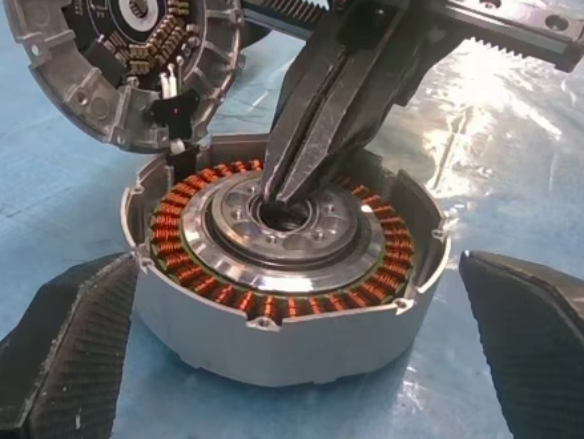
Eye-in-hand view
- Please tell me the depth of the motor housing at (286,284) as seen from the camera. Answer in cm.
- roughly 14.1 cm
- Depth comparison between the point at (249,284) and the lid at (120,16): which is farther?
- the lid at (120,16)
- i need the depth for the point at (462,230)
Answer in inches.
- roughly 8.5 in
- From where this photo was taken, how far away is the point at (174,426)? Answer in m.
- roughly 0.133 m
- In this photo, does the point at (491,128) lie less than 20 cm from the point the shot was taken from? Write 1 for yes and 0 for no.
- 0
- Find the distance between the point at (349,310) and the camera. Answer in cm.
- roughly 12.7 cm
